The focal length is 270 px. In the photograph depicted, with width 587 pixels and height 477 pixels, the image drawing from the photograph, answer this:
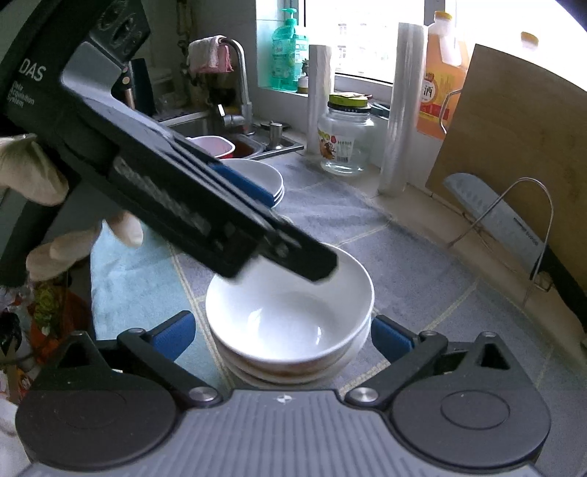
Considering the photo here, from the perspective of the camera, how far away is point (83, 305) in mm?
1100

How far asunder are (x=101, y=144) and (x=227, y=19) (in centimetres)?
112.2

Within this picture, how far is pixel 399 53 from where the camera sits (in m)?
0.302

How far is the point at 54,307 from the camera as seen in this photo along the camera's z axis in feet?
3.204

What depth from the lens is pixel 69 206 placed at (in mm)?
95

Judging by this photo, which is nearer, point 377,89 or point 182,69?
point 377,89

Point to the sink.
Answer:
[234,139]

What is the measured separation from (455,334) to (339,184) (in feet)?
1.037

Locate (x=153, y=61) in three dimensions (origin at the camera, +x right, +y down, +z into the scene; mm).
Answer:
(-732, -1057, 1123)

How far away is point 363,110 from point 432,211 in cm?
21.5

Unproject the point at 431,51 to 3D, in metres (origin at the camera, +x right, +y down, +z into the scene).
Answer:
(0.252, -0.342, 0.324)

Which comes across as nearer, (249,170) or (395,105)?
(395,105)

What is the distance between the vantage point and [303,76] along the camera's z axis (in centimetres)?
67.5

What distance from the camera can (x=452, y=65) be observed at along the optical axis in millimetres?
311

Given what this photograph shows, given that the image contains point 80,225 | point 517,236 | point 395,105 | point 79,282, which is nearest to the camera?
point 80,225

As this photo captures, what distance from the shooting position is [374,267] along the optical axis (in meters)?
0.314

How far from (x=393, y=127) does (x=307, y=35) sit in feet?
1.722

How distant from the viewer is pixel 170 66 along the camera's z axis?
45.87 inches
